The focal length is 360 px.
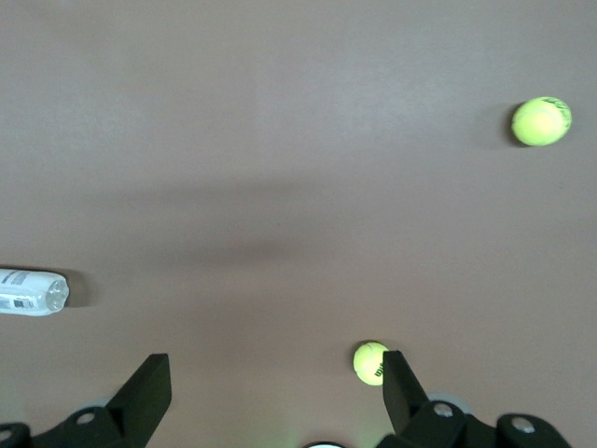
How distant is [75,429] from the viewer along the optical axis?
0.323 feet

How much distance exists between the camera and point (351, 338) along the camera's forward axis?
0.65 m

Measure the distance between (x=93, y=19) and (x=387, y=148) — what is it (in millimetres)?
493

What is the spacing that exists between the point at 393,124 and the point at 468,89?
12.1cm

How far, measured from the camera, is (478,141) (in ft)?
1.81

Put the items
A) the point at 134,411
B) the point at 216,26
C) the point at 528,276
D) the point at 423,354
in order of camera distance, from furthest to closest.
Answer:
the point at 423,354 > the point at 528,276 > the point at 216,26 > the point at 134,411

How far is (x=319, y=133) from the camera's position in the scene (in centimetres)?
56.5

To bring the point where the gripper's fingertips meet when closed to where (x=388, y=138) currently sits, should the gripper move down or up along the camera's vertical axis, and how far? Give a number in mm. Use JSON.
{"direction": "up", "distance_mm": 195}

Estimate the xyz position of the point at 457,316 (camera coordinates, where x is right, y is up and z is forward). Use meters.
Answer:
(0.273, -0.159, 0.624)

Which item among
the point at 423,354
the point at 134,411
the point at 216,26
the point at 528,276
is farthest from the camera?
the point at 423,354

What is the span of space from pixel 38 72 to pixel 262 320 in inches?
21.59

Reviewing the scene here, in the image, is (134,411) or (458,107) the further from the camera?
(458,107)

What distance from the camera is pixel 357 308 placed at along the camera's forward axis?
63.2 centimetres

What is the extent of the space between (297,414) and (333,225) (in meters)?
0.38

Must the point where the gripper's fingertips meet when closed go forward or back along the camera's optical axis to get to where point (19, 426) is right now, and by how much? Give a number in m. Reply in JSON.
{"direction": "back", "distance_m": 0.061}

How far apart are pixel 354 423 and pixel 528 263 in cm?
43.0

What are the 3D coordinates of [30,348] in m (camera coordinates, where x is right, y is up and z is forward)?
(-0.526, -0.240, 0.696)

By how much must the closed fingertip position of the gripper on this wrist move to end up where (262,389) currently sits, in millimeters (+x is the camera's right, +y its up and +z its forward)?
(-62, -253, 521)

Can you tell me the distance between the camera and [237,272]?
0.63m

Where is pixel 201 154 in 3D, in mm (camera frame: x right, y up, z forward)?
(-162, 115, 585)

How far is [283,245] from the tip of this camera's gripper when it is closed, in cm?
45.1

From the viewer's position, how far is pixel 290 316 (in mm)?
645

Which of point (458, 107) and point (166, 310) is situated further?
point (166, 310)

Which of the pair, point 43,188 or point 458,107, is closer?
point 458,107

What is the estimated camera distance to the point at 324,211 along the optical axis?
1.952 feet

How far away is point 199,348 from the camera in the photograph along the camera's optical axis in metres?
0.67

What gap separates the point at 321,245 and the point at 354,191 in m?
0.11
